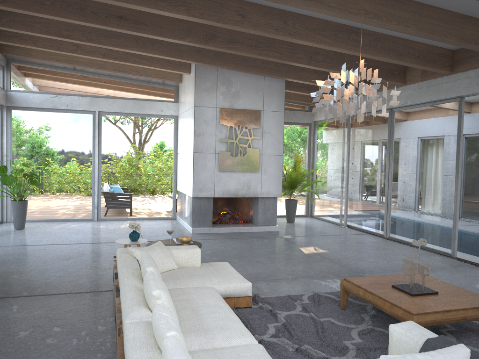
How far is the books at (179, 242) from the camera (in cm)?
570.0
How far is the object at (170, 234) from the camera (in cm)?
529.3
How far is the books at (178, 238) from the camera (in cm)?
570.0
